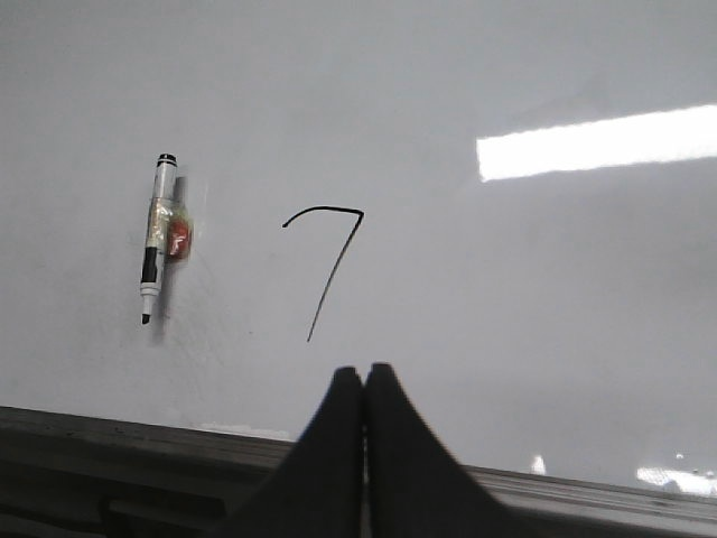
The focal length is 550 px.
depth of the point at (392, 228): 37.1 cm
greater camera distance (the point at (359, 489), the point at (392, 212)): the point at (392, 212)
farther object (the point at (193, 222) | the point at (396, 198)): the point at (193, 222)
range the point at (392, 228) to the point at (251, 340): 12.7 cm
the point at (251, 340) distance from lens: 38.7 cm
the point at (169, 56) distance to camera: 51.7 cm
